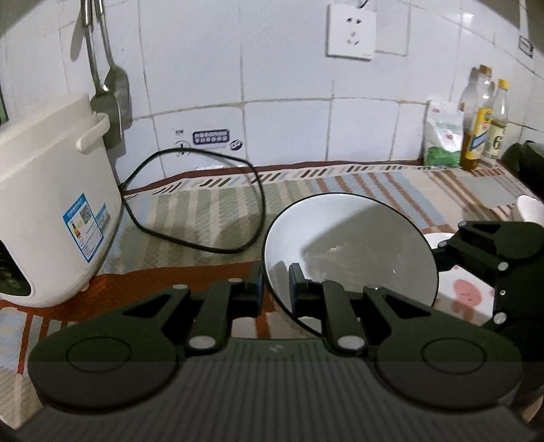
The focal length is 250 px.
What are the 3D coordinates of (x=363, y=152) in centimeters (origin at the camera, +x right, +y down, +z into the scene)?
(18.0, -11.6, 48.4)

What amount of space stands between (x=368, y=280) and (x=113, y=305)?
26.8 centimetres

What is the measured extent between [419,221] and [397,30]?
0.342 m

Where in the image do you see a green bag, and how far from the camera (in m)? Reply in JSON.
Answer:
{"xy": [442, 136], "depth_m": 0.449}

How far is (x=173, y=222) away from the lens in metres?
0.342

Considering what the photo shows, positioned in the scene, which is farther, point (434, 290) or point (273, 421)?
point (434, 290)

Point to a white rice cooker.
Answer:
(51, 211)

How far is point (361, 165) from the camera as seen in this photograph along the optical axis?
18.32 inches

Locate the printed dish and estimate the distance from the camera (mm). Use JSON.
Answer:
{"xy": [466, 289], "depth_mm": 216}

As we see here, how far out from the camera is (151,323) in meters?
0.065

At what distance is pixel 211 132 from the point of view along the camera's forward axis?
15.88 inches

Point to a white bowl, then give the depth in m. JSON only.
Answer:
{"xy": [354, 248], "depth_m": 0.203}

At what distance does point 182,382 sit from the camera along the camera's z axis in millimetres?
43

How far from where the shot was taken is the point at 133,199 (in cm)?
39.0

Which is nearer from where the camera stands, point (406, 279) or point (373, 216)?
point (406, 279)

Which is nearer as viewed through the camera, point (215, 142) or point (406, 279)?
point (406, 279)

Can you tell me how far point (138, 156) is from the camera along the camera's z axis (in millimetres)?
398

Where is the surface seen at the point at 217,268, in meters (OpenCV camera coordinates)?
(-0.066, 0.068, 0.285)

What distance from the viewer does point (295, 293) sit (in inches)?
4.51

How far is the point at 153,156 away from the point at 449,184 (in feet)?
1.868

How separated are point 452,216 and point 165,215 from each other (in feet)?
1.508
